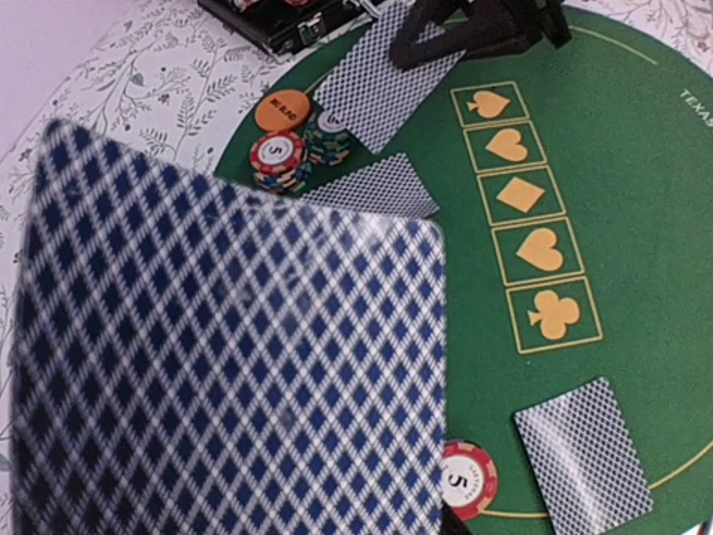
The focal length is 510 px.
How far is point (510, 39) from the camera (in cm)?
24.8
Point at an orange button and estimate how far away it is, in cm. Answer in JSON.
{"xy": [284, 109], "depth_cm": 42.1}
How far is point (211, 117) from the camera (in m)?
0.451
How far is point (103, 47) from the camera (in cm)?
58.0
